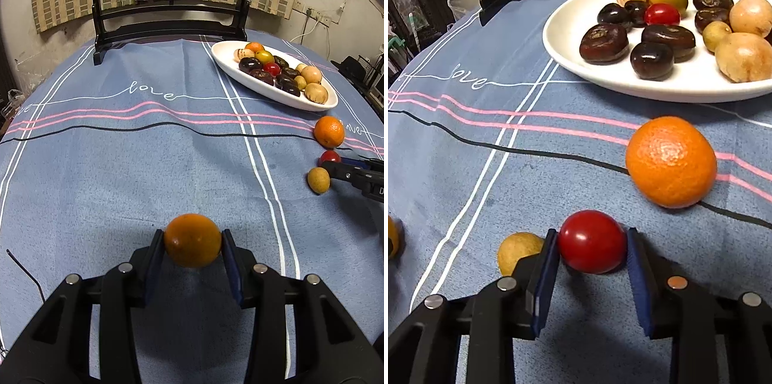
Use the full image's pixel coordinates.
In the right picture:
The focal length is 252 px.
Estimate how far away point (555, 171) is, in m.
0.16
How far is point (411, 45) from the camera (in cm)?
124.5
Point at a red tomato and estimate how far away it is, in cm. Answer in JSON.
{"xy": [592, 246], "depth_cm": 10.4}
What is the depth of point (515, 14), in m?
0.33
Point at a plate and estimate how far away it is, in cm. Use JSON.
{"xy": [678, 89], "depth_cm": 12.5}
